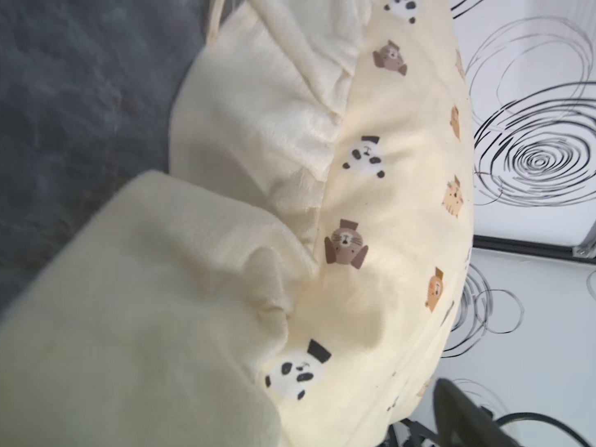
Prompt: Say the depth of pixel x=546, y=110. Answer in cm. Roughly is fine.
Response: 46 centimeters

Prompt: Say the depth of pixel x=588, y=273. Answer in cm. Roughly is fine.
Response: 68 centimeters

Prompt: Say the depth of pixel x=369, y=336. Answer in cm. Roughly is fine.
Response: 14 centimeters

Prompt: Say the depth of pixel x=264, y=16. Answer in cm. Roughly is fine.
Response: 16 centimeters

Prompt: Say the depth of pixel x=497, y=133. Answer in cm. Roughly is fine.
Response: 53 centimeters

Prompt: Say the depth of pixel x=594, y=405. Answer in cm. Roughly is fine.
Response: 54 centimeters

